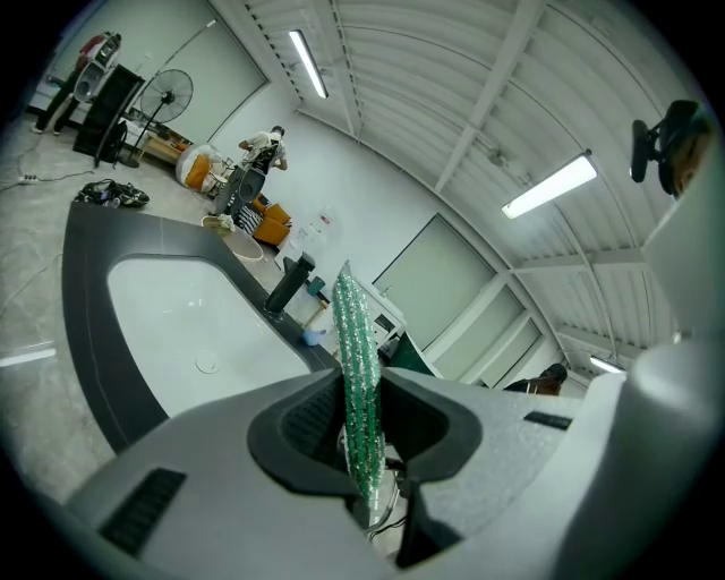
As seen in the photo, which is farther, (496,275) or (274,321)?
(496,275)

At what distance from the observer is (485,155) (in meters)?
1.403

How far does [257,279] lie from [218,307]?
6.091 feet

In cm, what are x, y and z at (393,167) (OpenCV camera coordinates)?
(63.0, -221.1, 273.8)

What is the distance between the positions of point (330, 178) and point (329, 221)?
0.985 metres

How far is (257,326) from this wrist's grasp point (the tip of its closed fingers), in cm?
36.9

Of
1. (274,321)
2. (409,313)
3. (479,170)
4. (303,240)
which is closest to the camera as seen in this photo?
(274,321)

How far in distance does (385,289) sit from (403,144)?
8.156 ft

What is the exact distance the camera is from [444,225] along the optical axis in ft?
9.133

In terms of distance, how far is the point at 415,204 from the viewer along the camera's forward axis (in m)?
2.775

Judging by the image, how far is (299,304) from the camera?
2269mm

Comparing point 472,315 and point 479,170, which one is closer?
point 479,170

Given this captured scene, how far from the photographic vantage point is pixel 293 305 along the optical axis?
7.005 feet

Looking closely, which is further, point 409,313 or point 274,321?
point 409,313

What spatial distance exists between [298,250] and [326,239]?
21.34 inches

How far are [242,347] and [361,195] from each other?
10.216 feet

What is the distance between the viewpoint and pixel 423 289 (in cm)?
290.9

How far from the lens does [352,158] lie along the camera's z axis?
2800mm

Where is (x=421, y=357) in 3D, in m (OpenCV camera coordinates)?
(0.842, 0.951, 2.130)

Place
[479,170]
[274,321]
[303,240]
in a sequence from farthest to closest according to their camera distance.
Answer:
[303,240]
[479,170]
[274,321]

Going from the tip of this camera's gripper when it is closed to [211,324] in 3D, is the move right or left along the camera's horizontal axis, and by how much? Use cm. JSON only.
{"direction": "left", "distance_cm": 30.1}

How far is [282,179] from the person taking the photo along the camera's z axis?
9.737 feet

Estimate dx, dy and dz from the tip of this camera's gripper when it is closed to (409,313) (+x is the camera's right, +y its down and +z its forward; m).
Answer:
(0.889, 0.418, 2.863)

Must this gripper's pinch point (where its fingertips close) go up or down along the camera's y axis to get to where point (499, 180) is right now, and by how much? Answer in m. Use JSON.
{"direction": "up", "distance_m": 1.359}

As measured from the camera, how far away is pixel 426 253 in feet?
9.372

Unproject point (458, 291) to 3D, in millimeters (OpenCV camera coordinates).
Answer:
(1783, 85, 2833)

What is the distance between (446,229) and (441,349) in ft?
7.105
